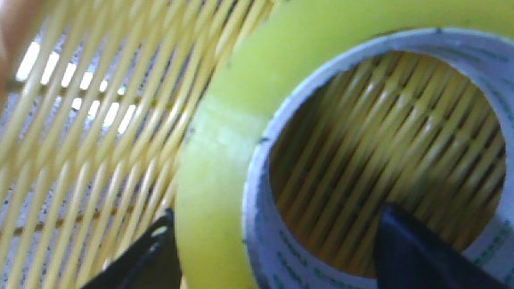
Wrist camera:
Was the camera aimed too far right to have the yellow basket at pixel column 150, row 5 centred?
yes
Suppose the yellow basket at pixel column 150, row 5 gets bumped leftward in the photo. Does that move it toward the centre?
no
Where would you grab the tape at pixel column 477, row 10, its right or left side, to pull it in toward the middle of the image?
left
For the longest reach from an image edge to the tape at pixel column 477, row 10, should the arm enter from the right or left edge?
left
